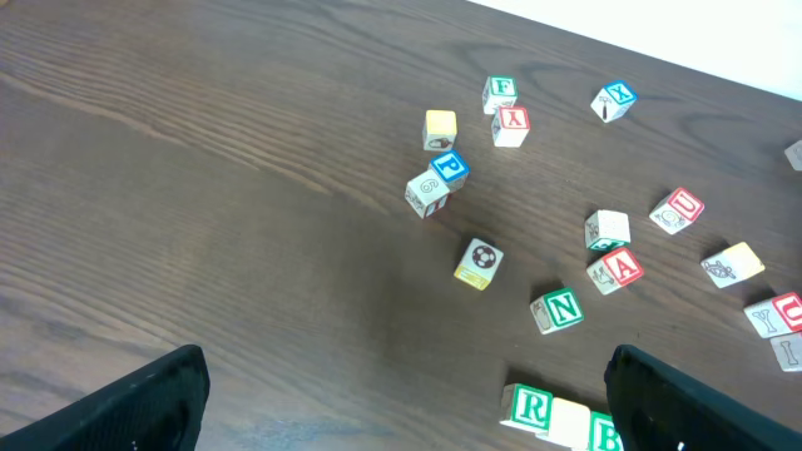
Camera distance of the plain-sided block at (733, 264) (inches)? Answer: 15in
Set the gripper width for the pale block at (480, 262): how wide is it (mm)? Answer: 30mm
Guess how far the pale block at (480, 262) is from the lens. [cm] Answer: 35cm
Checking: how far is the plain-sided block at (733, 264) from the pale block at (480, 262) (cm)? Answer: 24cm
